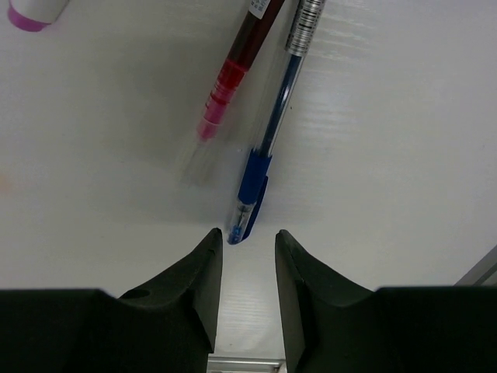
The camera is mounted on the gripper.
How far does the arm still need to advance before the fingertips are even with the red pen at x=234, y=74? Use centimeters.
about 2.5 cm
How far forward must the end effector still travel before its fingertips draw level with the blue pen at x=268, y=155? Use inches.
about 0.9 in
